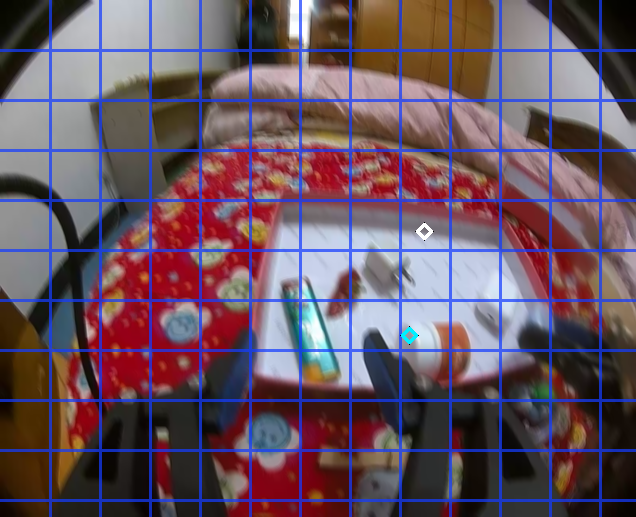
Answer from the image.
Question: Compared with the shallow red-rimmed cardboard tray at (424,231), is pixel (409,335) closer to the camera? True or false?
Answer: True

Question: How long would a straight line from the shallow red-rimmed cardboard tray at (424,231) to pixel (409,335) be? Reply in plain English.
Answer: The distance separating the shallow red-rimmed cardboard tray at (424,231) and pixel (409,335) is roughly 6.0 in.

